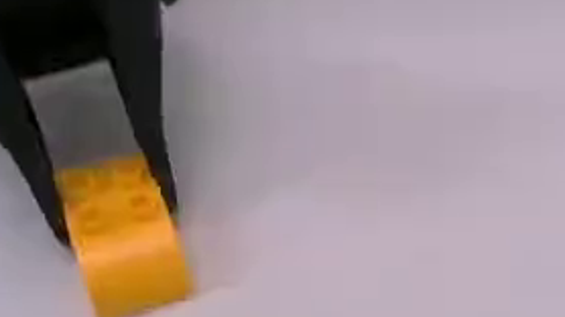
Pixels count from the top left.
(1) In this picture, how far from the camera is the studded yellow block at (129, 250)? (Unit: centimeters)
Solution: 25.2 cm
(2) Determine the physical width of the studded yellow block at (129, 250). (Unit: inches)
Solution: 1.2 in
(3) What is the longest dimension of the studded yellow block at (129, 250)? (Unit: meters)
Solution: 0.053 m
